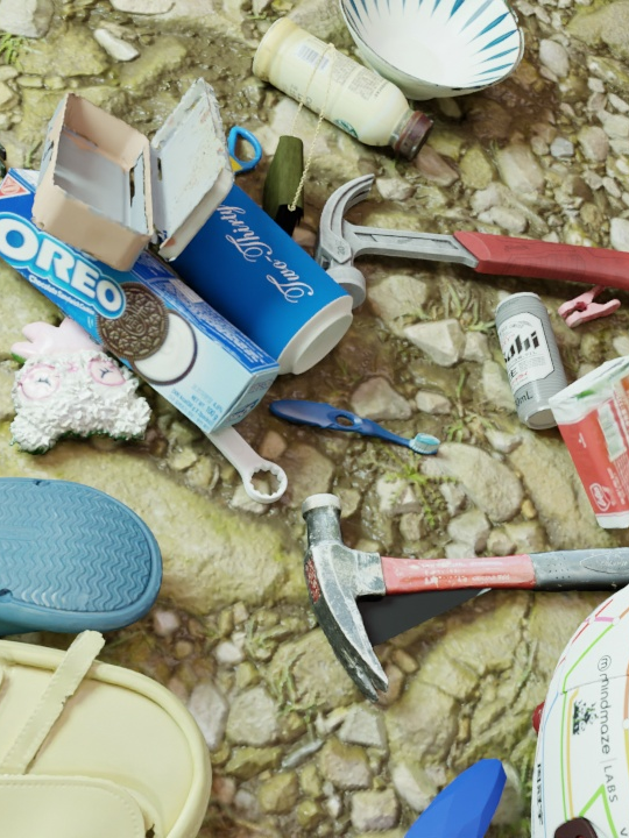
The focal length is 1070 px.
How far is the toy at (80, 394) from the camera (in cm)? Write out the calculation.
Edges: (12, 403), (148, 403)
Actual span ≈ 9.3 cm
Span in pixels = 148 − 12 = 136 px
Distance from the camera = focal length × actual span / span in pixels = 1070 × 9.3 / 136 = 73.2 cm
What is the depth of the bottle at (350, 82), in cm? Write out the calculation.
Edges: (261, 38), (425, 141)
Actual span ≈ 16.9 cm
Span in pixels = √((425 − 261)² + (141 − 38)²) = 194 px
Distance from the camera = focal length × actual span / span in pixels = 1070 × 16.9 / 194 = 93.2 cm
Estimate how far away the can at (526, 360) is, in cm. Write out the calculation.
Edges: (513, 293), (549, 429)
Actual span ≈ 11.2 cm
Span in pixels = √((549 − 513)² + (429 − 293)²) = 141 px
Distance from the camera = focal length × actual span / span in pixels = 1070 × 11.2 / 141 = 85.0 cm
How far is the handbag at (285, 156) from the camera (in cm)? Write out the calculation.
Edges: (326, 43), (289, 235)
Actual span ≈ 14.8 cm
Span in pixels = √((326 − 289)² + (235 − 43)²) = 196 px
Distance from the camera = focal length × actual span / span in pixels = 1070 × 14.8 / 196 = 80.8 cm
